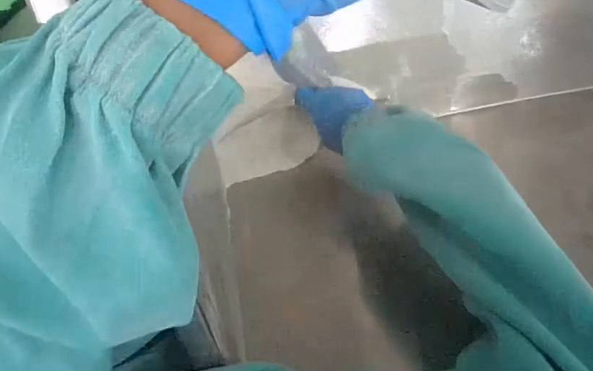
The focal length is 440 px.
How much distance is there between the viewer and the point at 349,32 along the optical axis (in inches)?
23.00

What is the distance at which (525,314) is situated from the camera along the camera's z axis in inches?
9.39

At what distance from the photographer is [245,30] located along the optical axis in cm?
11.1

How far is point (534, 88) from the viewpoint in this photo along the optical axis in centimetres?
67.7

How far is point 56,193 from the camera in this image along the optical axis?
102mm

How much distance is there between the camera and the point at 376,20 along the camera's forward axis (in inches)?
23.08

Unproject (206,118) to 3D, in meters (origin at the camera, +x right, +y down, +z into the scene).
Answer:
(-0.025, -0.019, 0.121)

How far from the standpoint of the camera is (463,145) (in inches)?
13.85

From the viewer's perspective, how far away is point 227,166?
1.924 ft

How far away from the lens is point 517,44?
2.053ft
